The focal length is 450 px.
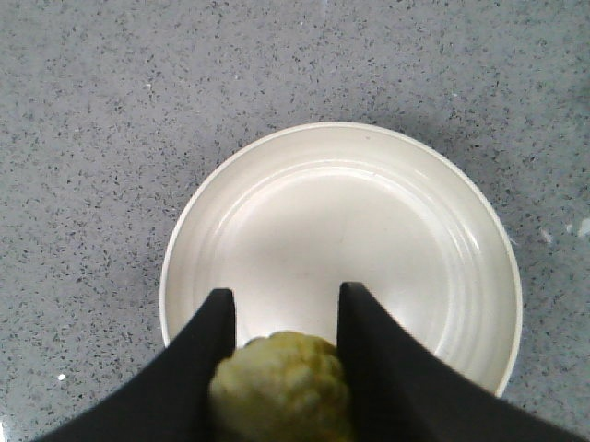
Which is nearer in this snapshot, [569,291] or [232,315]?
[232,315]

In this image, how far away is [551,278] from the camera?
0.273m

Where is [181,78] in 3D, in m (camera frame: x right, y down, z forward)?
(-0.071, -0.084, 0.311)

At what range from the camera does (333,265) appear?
27.7 cm

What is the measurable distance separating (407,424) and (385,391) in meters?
0.010

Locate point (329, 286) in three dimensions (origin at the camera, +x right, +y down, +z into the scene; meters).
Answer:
(0.026, 0.051, 0.275)

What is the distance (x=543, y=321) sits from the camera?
0.270 meters

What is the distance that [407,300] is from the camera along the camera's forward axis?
10.65 inches

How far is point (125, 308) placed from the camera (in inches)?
11.32

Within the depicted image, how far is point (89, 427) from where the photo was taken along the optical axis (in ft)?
0.207

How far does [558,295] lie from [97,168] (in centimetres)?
29.7

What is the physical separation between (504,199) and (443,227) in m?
0.047

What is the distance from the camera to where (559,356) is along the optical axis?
26.6 cm

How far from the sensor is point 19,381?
285 mm

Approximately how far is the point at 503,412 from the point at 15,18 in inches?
15.06

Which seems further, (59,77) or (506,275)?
(59,77)

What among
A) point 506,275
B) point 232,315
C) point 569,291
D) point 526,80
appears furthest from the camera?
point 526,80

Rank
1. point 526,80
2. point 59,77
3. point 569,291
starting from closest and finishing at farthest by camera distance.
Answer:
point 569,291 < point 526,80 < point 59,77

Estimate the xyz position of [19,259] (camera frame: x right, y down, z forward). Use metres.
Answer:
(-0.172, 0.037, 0.298)

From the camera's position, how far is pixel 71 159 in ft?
1.007

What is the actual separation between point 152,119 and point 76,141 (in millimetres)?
54

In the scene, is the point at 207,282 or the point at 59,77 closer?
the point at 207,282

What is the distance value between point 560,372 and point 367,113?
0.623ft
